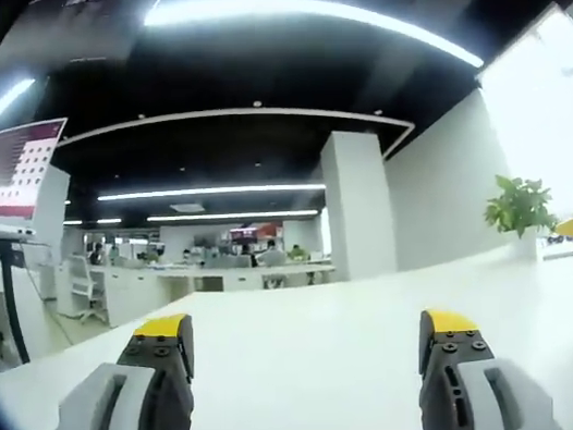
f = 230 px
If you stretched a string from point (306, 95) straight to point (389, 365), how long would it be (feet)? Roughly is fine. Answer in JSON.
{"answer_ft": 8}
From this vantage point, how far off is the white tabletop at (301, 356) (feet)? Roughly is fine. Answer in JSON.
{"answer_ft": 1}
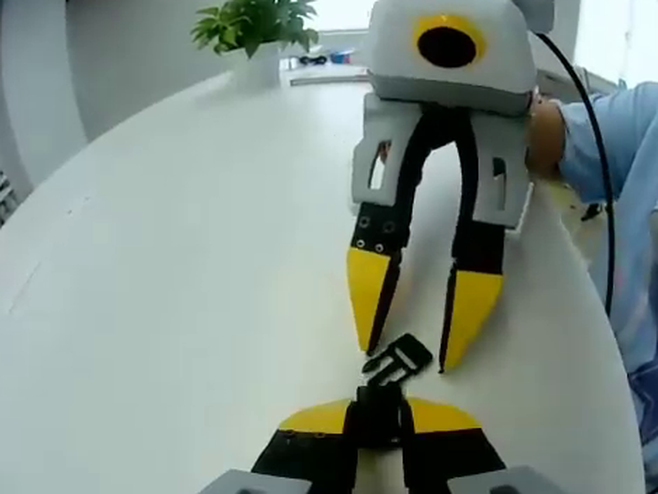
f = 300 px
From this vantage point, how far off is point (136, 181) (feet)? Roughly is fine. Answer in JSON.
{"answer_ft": 1}
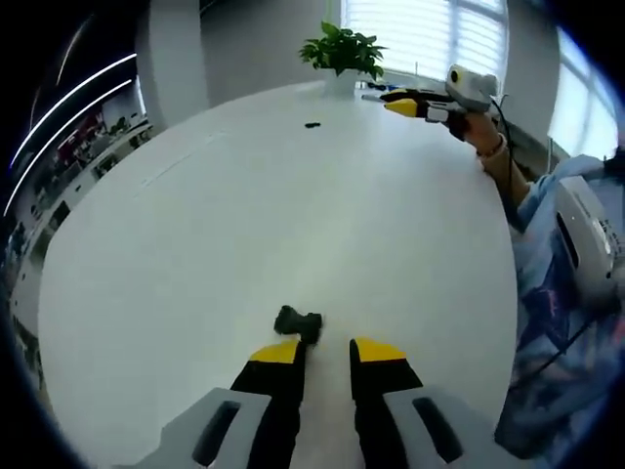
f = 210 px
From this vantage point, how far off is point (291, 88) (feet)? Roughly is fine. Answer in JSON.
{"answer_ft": 3}
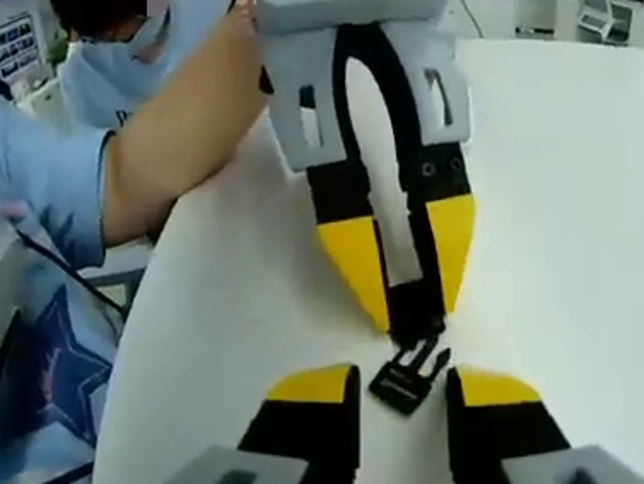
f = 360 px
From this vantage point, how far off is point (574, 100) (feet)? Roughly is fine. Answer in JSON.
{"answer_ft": 1}
